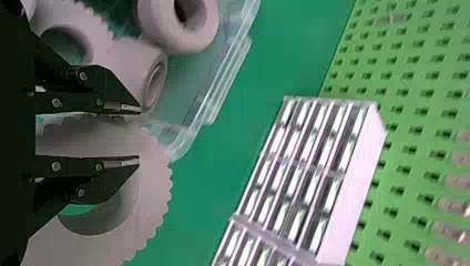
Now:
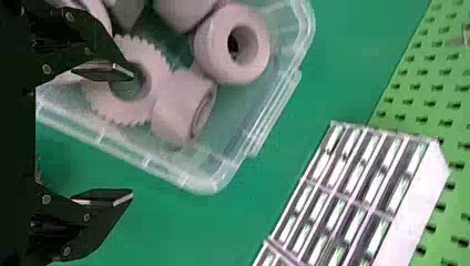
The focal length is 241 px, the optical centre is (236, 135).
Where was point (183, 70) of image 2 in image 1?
[128, 38]
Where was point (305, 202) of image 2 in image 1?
[266, 174]
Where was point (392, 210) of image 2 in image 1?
[343, 169]
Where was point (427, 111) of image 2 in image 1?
[365, 82]
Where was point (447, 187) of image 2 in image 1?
[385, 147]
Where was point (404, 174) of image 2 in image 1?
[350, 136]
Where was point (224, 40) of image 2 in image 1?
[170, 5]
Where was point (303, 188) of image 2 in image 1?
[263, 163]
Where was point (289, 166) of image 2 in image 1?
[248, 142]
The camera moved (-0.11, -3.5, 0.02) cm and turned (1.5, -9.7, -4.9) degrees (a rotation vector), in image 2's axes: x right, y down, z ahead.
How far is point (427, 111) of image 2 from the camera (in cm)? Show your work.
Same point in image 1: (365, 82)
Lens distortion: small
With the camera's turn undone = (365, 82) rotated by (-1.5, 9.7, 4.9) degrees = (427, 97)
Shift in y = 97 - 111 = -14 px
Pixels from centre = 97 - 135 = -38 px
Depth = (focal length × move down - pixels from centre × move ahead) / shift = (241 × (-3.5) - (-38) × 0.02) / (-14) = (-843.5 - (-0.76)) / (-14) = -842.74 / (-14) = 60.2 cm
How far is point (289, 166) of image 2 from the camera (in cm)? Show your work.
Same point in image 1: (248, 142)
Lens distortion: small
With the camera's turn undone = (248, 142) rotated by (-1.5, 9.7, 4.9) degrees = (289, 151)
Shift in y = 151 - 166 = -15 px
Pixels from centre = 151 - 135 = 16 px
Depth = (focal length × move down - pixels from centre × move ahead) / shift = (241 × (-3.5) - 16 × 0.02) / (-15) = (-843.5 - 0.32) / (-15) = -843.82 / (-15) = 56.3 cm
